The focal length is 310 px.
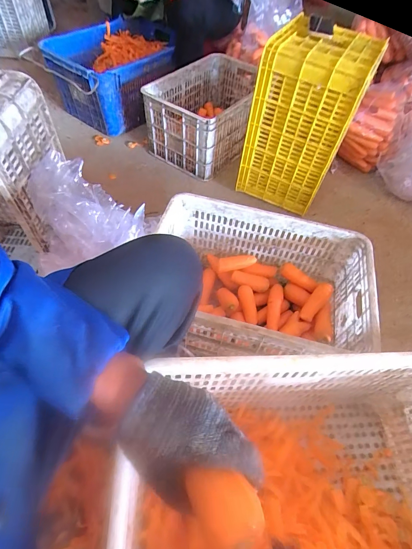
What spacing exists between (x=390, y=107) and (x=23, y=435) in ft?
4.912

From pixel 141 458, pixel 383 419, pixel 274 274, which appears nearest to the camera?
pixel 141 458

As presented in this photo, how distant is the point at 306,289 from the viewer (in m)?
0.908

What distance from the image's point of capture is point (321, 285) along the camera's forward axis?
884mm

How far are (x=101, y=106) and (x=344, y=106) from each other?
997 millimetres

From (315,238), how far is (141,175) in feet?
2.903

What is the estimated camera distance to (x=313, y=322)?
0.848 m

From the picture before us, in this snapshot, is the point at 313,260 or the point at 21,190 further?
the point at 313,260

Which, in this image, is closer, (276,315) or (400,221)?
(276,315)

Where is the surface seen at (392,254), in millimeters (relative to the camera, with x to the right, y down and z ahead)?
(739, -77, 1208)

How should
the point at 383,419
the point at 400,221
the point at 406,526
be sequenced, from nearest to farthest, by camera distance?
1. the point at 406,526
2. the point at 383,419
3. the point at 400,221

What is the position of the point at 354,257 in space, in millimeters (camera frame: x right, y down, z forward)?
(398, -45, 819)

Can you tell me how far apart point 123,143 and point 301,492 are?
4.739 ft

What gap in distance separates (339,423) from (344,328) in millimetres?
236

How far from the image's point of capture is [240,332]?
24.43 inches

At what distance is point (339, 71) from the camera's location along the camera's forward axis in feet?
2.740

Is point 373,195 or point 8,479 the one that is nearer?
point 8,479

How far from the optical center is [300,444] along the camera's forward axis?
713 mm

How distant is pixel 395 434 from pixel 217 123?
3.561 ft

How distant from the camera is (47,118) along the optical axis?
77.6 centimetres

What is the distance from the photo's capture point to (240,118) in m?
1.238

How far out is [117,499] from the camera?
1.290 ft

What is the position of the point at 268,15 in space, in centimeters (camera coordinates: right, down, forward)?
(24.7, -101.9, 120.4)
